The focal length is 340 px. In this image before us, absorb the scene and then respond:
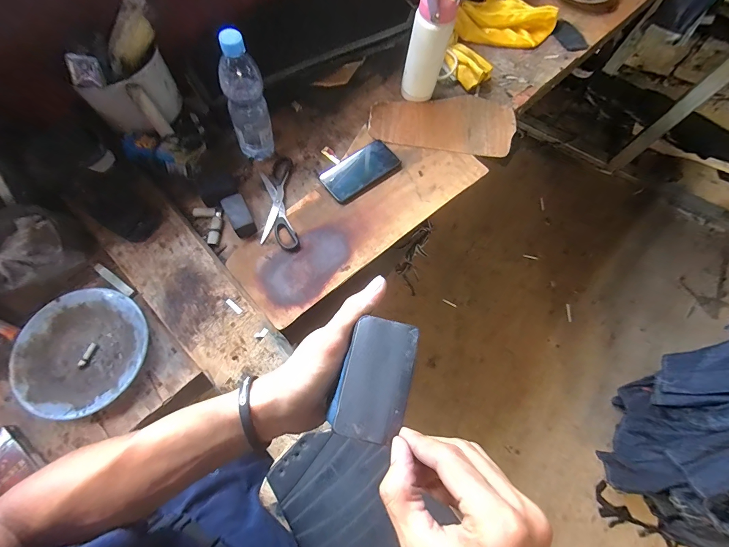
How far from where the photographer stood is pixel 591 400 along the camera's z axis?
4.390ft

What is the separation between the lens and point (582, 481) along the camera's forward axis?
124.5 centimetres

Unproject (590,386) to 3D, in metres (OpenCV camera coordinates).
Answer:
(0.896, 0.446, 1.345)

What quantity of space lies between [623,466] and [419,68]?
1367 mm

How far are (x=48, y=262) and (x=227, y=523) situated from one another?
0.474 metres

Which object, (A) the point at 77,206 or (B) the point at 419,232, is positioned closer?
(A) the point at 77,206

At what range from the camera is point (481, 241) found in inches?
58.76

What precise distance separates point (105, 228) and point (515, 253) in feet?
4.773

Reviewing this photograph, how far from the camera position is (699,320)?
1.426m

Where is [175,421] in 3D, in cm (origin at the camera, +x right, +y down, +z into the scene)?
(-15.5, 12.1, 27.7)

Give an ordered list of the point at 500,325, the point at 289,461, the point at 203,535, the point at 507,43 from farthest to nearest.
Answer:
the point at 500,325, the point at 507,43, the point at 289,461, the point at 203,535

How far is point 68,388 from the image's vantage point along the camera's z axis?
0.520 meters

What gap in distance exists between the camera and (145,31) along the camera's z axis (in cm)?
58.0

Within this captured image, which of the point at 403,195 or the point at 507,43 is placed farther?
the point at 507,43

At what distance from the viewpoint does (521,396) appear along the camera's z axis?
1.330 metres

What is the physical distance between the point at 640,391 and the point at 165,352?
1.499m

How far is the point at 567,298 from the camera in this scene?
1.458 metres

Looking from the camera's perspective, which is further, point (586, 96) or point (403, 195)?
point (586, 96)

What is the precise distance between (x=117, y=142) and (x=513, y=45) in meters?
0.916

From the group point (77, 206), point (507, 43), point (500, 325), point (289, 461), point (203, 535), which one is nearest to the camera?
point (203, 535)

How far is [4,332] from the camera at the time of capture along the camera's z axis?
0.542 m

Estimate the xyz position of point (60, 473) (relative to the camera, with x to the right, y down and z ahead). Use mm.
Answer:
(-245, 161, 273)

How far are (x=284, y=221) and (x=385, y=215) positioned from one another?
0.635 feet
